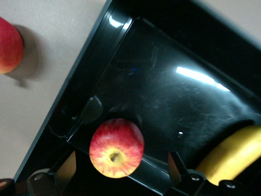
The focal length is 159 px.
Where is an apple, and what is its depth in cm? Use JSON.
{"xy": [116, 148], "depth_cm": 18.3}
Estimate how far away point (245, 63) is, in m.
0.165
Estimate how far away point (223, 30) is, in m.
0.130
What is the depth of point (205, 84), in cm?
23.1
